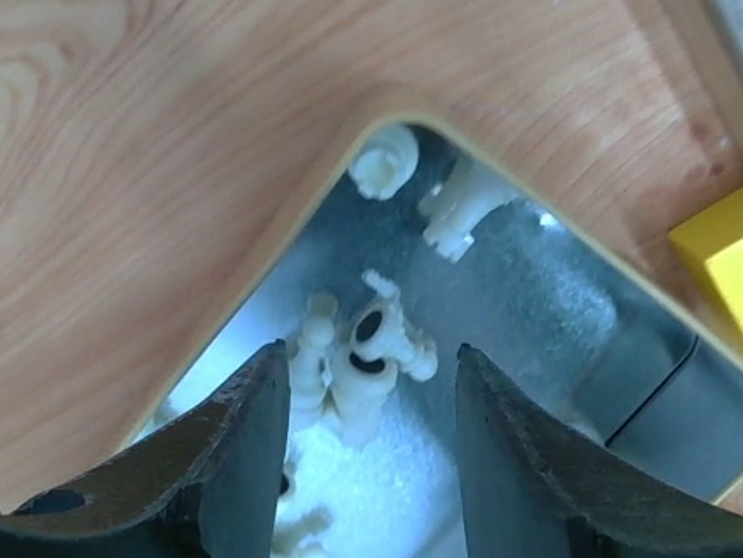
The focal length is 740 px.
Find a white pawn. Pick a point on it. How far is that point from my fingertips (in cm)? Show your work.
Where the fingertips would meet: pixel (371, 362), depth ≈ 14.9 cm
White pawn: pixel (478, 191), depth ≈ 17.2 cm
Forward = object depth − fingertip depth = 17.2 − 14.9 = 2.3 cm
Right of the fingertips ≈ 2.5 cm
Down from the fingertips ≈ -3.7 cm
Distance = √(forward² + right² + down²) = √(2.3² + 2.5² + (-3.7)²) = 5.0 cm
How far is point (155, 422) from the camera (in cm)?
21.0
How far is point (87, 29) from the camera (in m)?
0.178
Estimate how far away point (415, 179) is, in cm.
18.8
